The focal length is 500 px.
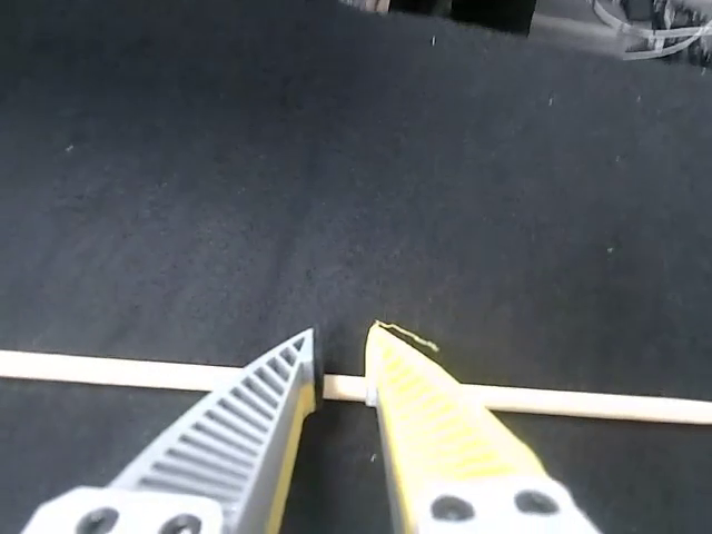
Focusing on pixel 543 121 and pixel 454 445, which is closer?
pixel 454 445

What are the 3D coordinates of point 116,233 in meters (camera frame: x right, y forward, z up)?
(-0.071, 0.159, 0.009)

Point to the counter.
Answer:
(335, 167)

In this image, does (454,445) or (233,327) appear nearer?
(454,445)

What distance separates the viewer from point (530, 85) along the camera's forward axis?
189mm

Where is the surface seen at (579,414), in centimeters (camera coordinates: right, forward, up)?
(6.6, 14.3, -4.3)

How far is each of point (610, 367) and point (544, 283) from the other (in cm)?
3.1

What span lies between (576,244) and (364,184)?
0.239 ft

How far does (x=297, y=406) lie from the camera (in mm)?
107

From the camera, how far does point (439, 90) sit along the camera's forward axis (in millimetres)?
187

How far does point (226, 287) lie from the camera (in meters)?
0.155

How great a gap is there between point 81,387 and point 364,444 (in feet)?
0.263

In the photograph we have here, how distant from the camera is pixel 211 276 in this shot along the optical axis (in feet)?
0.510

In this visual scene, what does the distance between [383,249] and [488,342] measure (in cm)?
4.3

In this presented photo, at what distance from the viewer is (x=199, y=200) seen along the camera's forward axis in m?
0.165

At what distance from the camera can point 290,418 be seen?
0.337 ft

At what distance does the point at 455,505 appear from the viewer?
0.075m

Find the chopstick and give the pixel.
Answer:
[579,406]

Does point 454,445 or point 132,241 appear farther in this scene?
point 132,241
